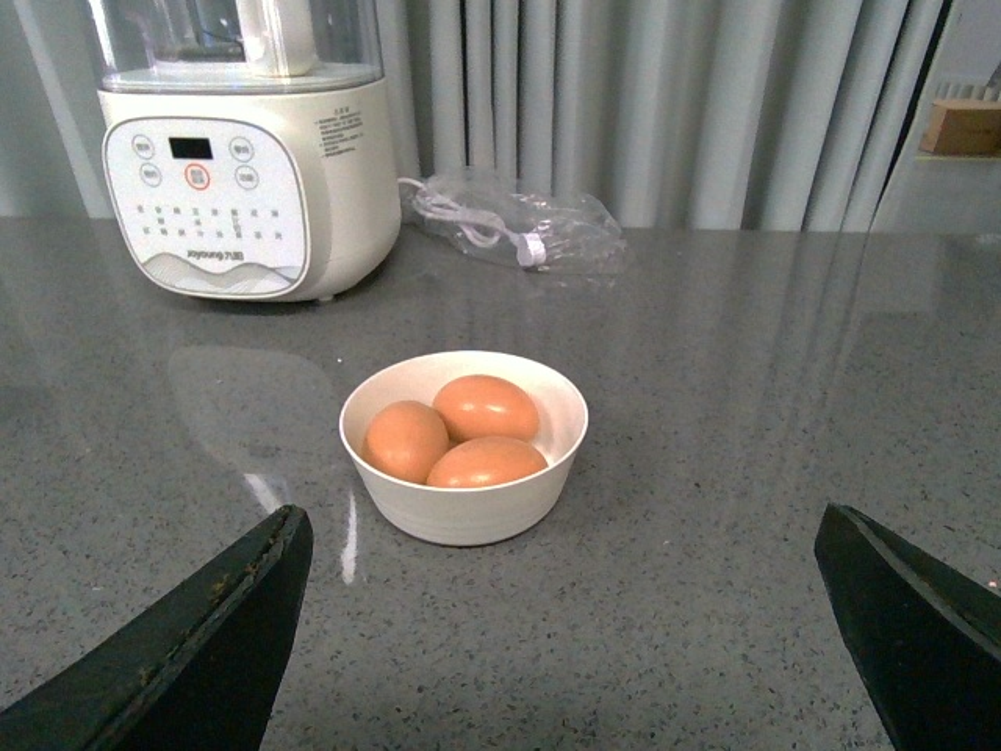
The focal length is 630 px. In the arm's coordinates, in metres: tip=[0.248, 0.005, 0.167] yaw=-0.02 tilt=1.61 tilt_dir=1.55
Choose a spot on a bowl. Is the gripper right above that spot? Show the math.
Bowl: at (468, 504)
Going straight down, the gripper lands: below the picture
Error right in the picture ≈ -0.024 m
Error up in the picture ≈ 0.130 m
Picture right, in the arm's axes = (cos(yaw), sin(yaw)) = (cos(-0.02), sin(-0.02)) = (1.000, -0.020)
Picture up, in the arm's axes = (-sin(yaw), cos(yaw)) = (0.020, 1.000)
Move = error right · picture right + error up · picture up = -0.024 · (1.000, -0.020) + 0.130 · (0.020, 1.000) = (-0.021, 0.130) m
Target = tip + move = (0.248, 0.005) + (-0.021, 0.130) = (0.227, 0.135) m
Length of the move = √((-0.021)² + 0.130²) = 0.132 m
Lined up (within 0.02 m)? 0.132 ≥ 0.02, so no
